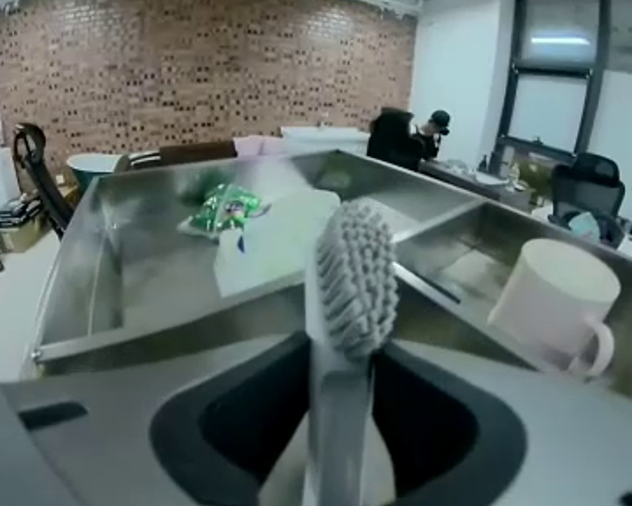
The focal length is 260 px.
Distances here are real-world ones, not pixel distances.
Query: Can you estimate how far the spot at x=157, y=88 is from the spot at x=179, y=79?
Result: 28.4 centimeters.
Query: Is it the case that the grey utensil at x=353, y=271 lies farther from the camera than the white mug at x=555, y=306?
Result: No.
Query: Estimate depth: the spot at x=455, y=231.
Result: 28.4 centimeters.
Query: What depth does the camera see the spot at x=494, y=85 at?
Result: 201.6 centimeters.
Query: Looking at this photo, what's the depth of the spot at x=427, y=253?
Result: 26.8 centimeters.
